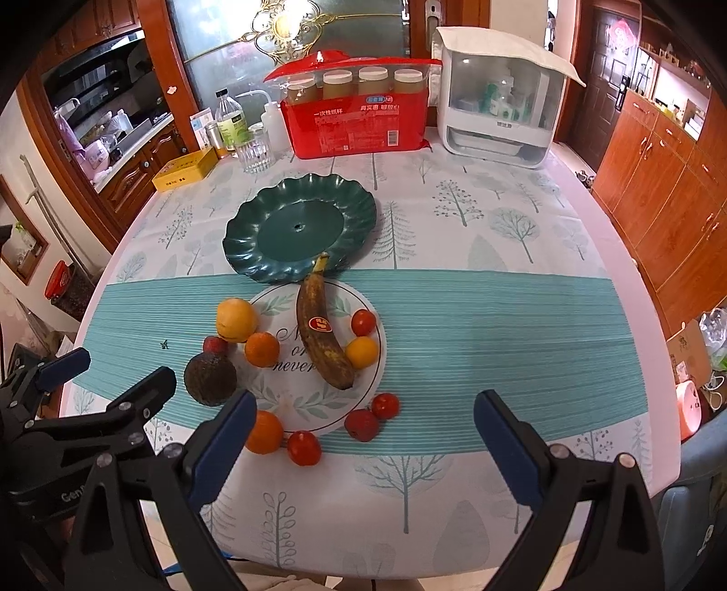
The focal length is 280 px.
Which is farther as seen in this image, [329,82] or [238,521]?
[329,82]

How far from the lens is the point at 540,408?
0.255 m

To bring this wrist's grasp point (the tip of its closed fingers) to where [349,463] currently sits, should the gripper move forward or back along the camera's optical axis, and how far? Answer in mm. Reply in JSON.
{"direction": "forward", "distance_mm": 118}

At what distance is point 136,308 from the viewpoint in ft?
1.206

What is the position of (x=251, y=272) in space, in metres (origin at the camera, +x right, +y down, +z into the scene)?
(-0.154, -0.055, 0.352)

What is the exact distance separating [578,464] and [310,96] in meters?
0.584

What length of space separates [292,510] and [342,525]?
0.173 ft

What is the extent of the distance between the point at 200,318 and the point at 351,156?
17.17 inches

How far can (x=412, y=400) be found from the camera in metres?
0.277

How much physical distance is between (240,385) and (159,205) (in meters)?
0.579

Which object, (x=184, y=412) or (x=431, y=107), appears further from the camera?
(x=431, y=107)

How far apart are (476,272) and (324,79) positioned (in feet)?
1.439

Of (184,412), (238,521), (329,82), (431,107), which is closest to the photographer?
(238,521)

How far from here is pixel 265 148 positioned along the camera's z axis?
0.502m

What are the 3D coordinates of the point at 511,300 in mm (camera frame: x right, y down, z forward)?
(192, -16, 326)

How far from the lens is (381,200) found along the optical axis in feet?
1.440

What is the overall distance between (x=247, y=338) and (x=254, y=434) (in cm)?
11.8

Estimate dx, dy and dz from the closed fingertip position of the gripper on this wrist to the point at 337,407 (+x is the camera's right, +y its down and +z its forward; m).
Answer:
(-0.029, 0.062, 0.149)

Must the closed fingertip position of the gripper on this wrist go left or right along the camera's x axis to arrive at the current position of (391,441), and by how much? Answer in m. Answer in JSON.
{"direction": "right", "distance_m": 0.026}

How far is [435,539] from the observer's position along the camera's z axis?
19.9 cm

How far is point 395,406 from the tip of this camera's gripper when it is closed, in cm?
14.0

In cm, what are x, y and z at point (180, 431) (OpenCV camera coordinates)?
(-22.8, 14.6, 26.6)

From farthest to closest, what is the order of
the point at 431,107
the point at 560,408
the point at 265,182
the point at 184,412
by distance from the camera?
the point at 431,107 → the point at 265,182 → the point at 184,412 → the point at 560,408

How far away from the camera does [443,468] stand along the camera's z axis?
23.7 cm

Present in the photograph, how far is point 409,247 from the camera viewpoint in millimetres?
380

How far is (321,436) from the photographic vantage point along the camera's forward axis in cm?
26.4

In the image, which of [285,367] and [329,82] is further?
[329,82]
